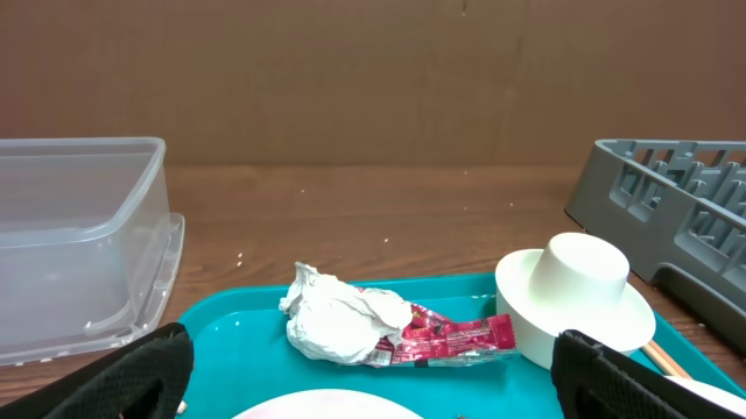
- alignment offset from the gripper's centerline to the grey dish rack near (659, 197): right 12 inches; down 4 inches
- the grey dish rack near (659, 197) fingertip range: 17 inches
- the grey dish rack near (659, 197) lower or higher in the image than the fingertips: higher
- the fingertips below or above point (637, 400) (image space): above
